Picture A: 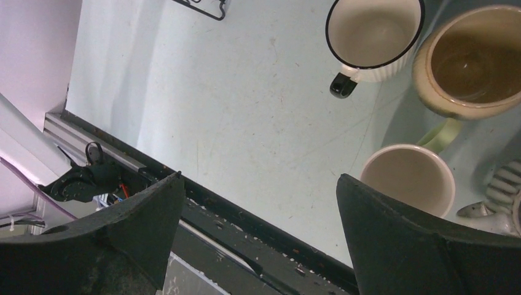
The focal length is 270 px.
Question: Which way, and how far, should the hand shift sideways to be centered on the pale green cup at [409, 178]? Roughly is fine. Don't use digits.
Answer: Eighteen centimetres to the right.

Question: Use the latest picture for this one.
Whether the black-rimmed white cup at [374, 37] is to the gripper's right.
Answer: Yes.

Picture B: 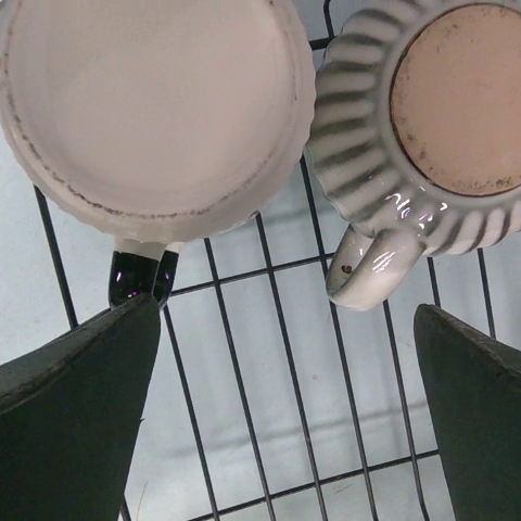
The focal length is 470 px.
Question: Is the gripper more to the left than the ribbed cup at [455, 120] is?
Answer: Yes.

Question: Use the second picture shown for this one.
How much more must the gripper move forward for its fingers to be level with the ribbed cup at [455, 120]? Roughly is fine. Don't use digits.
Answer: Four centimetres.

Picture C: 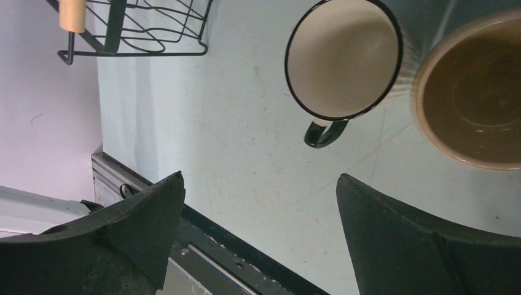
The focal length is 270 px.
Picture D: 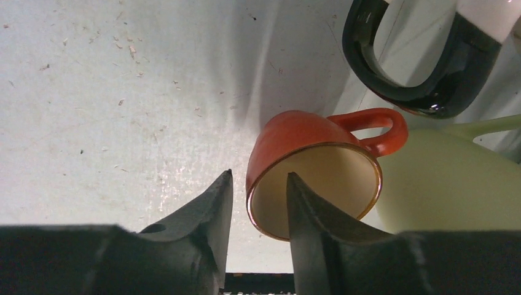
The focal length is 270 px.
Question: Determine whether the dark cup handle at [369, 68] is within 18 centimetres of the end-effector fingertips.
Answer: Yes.

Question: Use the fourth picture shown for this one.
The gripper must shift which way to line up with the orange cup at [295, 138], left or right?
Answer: Right.

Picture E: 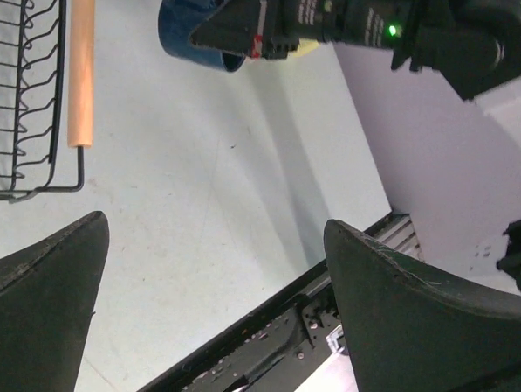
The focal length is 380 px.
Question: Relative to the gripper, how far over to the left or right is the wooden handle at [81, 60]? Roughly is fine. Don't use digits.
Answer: Eleven centimetres to the left.

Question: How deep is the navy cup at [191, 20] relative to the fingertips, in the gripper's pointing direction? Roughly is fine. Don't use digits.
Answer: Thirty centimetres.

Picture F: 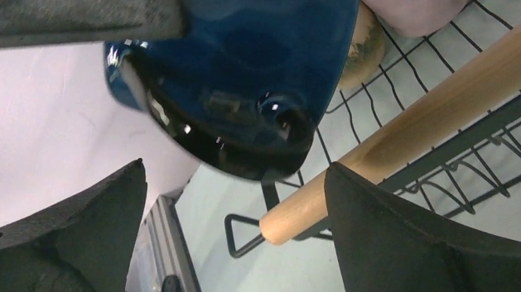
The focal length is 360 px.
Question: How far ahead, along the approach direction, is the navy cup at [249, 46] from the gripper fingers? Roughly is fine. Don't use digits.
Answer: Two centimetres.

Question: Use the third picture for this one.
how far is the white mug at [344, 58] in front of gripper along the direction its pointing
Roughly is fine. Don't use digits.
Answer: Sixteen centimetres.

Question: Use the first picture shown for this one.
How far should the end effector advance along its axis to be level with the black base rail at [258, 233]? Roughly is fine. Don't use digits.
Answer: Eight centimetres.

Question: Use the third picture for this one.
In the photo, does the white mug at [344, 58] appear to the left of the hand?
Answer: No.

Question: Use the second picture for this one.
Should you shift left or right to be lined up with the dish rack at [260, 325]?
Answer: Left.

